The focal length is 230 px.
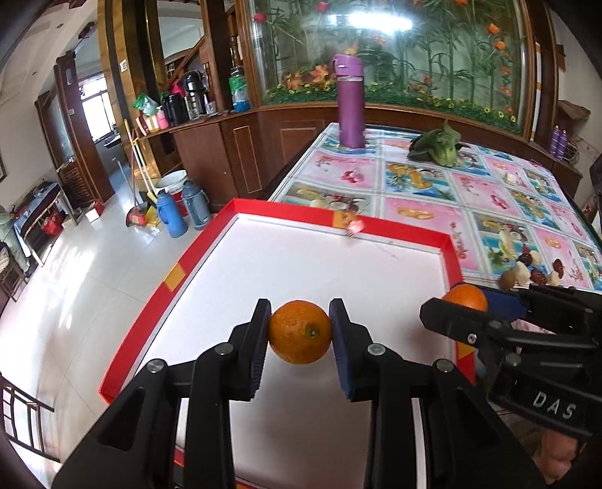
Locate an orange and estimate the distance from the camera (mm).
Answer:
(300, 332), 97 mm

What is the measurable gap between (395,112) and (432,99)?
0.273 m

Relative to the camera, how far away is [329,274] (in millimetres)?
217

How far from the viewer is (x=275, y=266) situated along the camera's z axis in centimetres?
22.7

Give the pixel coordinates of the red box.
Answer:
(450, 248)

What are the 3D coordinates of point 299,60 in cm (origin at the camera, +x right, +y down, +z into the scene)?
(0.5, -108.1, 101.4)

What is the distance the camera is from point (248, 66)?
104.0cm

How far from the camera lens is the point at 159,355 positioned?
15.7 cm

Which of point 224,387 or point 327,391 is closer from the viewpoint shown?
point 224,387

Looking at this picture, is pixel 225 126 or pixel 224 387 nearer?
pixel 224 387

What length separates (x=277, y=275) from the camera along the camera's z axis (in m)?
0.218

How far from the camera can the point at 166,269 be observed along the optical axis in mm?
1332

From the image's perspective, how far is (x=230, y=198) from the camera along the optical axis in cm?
157.5

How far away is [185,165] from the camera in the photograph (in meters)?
1.458

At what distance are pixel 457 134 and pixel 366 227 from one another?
1.241 feet

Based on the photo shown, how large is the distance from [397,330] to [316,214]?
0.148 m

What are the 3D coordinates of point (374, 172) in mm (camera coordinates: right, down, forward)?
(136, -135, 385)

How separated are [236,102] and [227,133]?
206 mm

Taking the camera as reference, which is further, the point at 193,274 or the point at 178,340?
the point at 193,274
